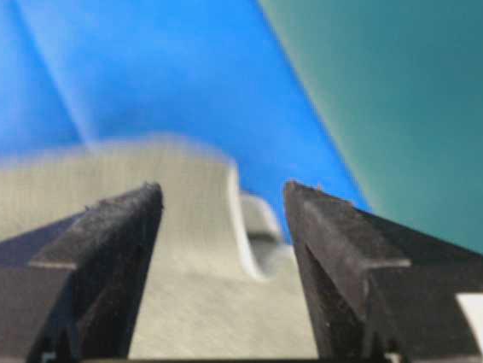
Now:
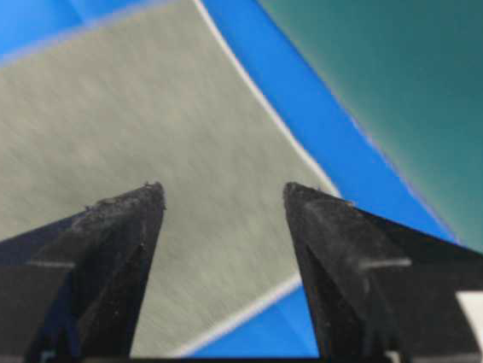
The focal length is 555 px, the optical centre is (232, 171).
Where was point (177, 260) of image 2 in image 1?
out of view
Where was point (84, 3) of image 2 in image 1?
[78, 102]
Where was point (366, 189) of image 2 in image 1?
out of view
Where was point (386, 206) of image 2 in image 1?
out of view
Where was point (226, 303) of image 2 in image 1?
out of view
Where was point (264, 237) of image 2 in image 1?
out of view
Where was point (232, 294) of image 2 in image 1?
out of view
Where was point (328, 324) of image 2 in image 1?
on the gripper
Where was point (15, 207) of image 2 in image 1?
out of view
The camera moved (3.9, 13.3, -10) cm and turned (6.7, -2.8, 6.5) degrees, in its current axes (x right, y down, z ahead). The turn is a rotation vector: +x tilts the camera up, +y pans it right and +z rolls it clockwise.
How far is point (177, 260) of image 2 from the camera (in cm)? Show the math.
In image 1: out of view, so can't triangulate
Estimated depth ≈ 33.2 cm
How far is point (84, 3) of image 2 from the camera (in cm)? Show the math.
In image 1: (78, 102)
Lens distortion: small
Without the rotation = (78, 102) rotated by (-6.7, 2.8, -6.5) degrees = (105, 184)
Disparity in y = 184 − 3 = 181 px
Pixels from centre = 184 − 171 = 13 px
Depth = (focal length × move down − pixels from centre × move ahead) / disparity = (555 × 13.3 − 13 × (-10)) / 181 = (7381.5 − (-130)) / 181 = 7511.5 / 181 = 41.5 cm
